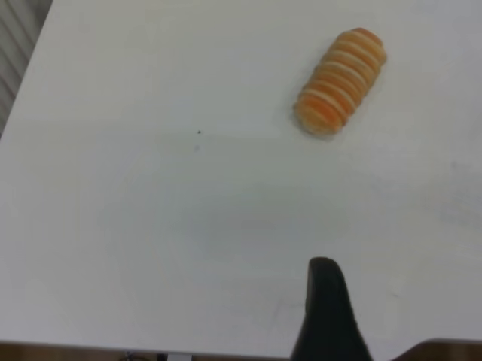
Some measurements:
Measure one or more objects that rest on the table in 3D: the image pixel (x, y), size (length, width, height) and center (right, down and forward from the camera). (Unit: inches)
1. orange striped bread roll: [353, 62], [5.5, 2.3, 1.6], [4.4, -4.2, 20.3] in

